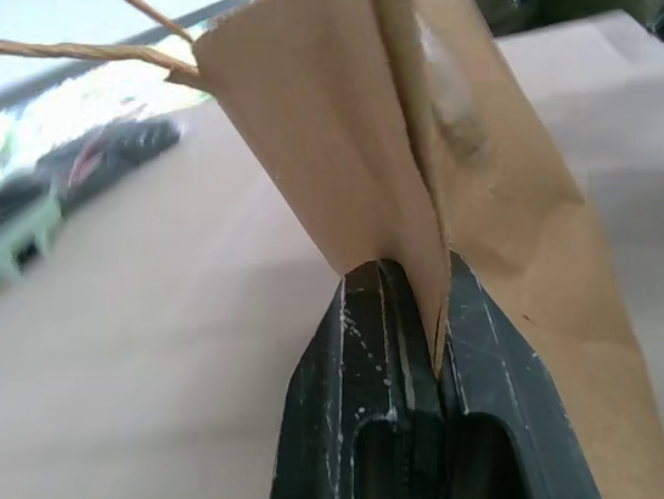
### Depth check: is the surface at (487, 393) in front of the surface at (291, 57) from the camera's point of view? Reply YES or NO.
YES.

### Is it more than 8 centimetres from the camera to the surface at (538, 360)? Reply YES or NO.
NO.

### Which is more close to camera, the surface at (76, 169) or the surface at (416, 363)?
The surface at (416, 363).

